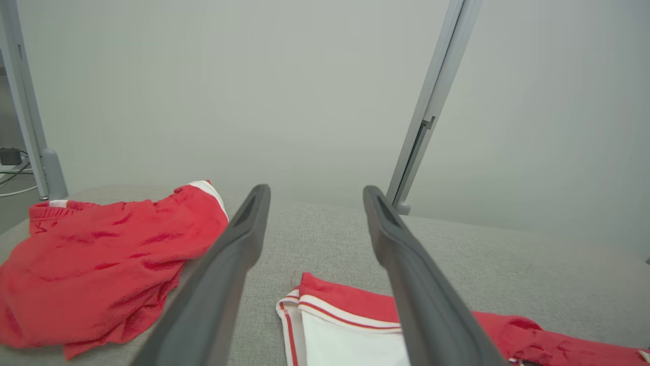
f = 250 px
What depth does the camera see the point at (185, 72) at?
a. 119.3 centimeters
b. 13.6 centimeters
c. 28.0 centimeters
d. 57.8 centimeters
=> d
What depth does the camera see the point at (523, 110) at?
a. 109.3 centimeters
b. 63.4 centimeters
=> b
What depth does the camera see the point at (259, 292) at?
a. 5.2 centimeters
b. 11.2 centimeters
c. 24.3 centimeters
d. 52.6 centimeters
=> c
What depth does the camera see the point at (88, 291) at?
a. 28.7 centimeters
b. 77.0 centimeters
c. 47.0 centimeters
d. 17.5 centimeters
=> d
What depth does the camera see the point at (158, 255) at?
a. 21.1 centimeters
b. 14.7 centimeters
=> a
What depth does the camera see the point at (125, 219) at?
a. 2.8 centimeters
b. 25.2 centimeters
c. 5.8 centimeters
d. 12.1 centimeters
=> b
